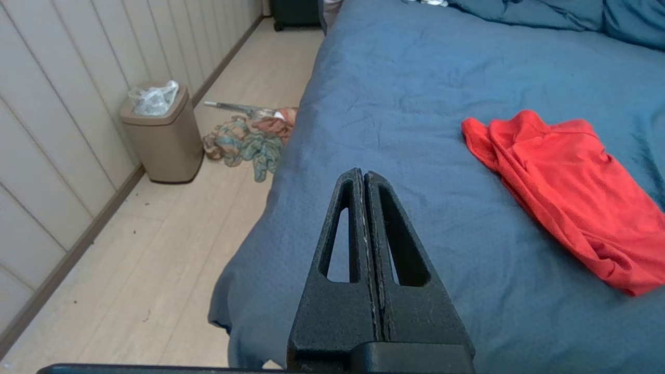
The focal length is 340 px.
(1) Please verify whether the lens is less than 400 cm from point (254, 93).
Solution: Yes.
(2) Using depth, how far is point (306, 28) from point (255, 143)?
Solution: 114.2 cm.
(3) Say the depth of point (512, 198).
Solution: 45.9 cm.
